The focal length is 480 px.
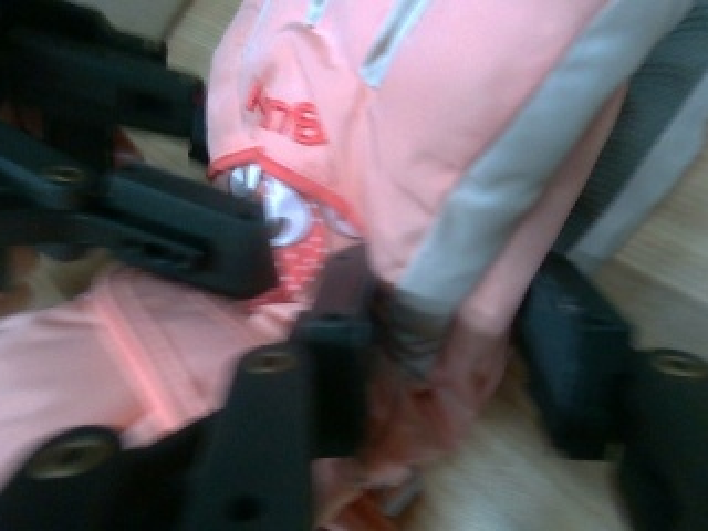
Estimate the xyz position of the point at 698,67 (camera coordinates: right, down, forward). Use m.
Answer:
(0.077, -0.044, 0.100)

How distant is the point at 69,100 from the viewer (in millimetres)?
145

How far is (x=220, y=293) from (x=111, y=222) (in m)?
0.024

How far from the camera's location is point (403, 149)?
0.083 meters

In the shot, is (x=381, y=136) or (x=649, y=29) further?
(x=381, y=136)

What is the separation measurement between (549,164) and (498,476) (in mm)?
79

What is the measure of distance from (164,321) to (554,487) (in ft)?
0.307

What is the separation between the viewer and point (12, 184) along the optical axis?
0.099 m

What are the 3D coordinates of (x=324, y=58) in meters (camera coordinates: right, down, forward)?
(-0.006, -0.045, 0.105)

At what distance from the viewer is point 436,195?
79mm

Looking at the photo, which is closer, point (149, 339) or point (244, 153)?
point (149, 339)

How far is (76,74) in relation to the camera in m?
0.141

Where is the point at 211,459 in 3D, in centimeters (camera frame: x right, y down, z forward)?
(-1.5, 2.1, 5.3)

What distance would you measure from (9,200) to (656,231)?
143 mm

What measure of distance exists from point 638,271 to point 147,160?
20.5 centimetres

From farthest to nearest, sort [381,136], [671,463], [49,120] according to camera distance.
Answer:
[49,120] → [381,136] → [671,463]

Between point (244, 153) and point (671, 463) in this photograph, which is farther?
point (244, 153)

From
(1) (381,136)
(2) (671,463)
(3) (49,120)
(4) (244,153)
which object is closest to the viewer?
(2) (671,463)

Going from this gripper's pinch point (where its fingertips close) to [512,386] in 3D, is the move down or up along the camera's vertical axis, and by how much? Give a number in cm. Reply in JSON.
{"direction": "down", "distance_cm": 2.4}

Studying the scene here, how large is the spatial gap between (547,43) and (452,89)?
0.051 ft

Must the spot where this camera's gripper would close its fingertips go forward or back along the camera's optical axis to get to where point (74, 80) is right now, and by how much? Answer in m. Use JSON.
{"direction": "forward", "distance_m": 0.031}

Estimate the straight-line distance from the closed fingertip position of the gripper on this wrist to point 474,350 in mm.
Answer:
25

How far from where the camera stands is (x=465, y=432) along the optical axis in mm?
120

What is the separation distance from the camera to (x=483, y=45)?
2.73 inches

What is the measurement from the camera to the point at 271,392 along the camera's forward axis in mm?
63

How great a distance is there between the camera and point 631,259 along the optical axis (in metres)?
0.114

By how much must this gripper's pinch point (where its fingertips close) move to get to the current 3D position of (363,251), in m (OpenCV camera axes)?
(-0.017, -0.009, -0.013)
